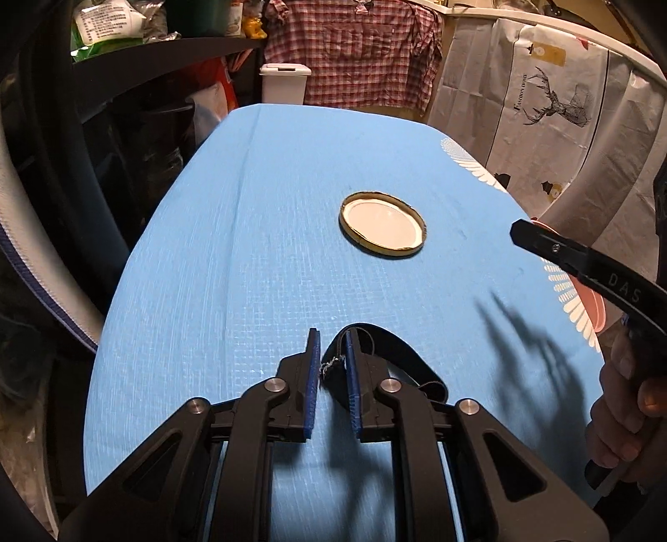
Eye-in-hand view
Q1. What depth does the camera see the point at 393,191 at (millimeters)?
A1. Roughly 262mm.

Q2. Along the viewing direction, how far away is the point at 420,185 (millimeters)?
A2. Roughly 287mm.

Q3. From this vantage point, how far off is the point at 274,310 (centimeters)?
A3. Its depth is about 15.1cm.

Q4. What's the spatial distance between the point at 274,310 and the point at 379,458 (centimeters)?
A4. They're about 10.5cm apart.

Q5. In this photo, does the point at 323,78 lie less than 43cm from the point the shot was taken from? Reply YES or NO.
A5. NO

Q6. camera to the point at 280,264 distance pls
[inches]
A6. Maybe 6.9in.

